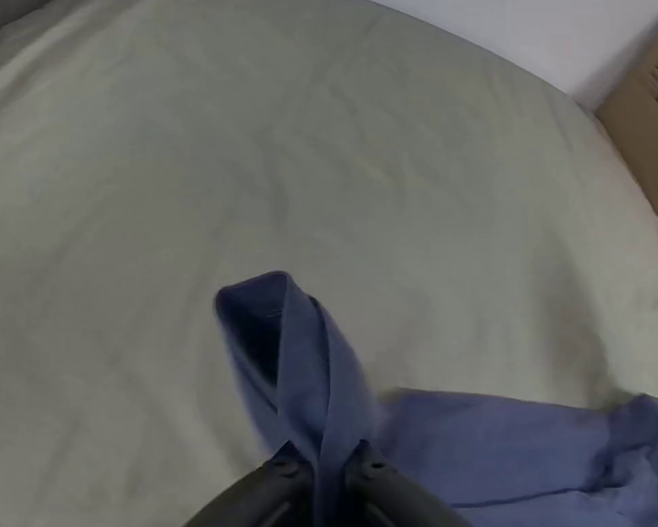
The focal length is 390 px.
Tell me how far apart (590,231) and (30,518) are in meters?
0.739

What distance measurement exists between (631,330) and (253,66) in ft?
2.121

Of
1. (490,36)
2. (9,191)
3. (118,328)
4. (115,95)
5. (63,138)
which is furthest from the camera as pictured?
(490,36)

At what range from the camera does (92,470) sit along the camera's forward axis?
0.188m

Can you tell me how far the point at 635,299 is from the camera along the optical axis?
47.7 cm

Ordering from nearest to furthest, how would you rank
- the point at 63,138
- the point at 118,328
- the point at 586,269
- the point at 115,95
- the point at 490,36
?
the point at 118,328
the point at 63,138
the point at 115,95
the point at 586,269
the point at 490,36

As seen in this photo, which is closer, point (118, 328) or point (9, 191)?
point (118, 328)

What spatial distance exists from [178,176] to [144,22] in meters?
0.377

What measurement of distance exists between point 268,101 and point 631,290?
59.9 centimetres

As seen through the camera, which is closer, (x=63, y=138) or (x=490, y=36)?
(x=63, y=138)

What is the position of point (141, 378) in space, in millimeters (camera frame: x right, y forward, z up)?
(-126, 233, -76)

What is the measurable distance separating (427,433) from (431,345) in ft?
0.275

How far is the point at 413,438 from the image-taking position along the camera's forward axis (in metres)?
0.248

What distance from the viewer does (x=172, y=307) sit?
268 millimetres

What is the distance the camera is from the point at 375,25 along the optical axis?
737 millimetres

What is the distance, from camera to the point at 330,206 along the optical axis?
374 mm

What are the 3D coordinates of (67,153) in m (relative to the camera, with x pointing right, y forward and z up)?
(-0.256, 0.316, 0.110)

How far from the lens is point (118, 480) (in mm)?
191

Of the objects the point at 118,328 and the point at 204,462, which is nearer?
the point at 204,462

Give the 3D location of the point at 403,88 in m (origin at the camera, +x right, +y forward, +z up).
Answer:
(0.119, 0.579, 0.284)

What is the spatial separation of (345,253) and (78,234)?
0.231m

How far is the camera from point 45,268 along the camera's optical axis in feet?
0.821

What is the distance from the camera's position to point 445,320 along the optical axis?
33.7 cm
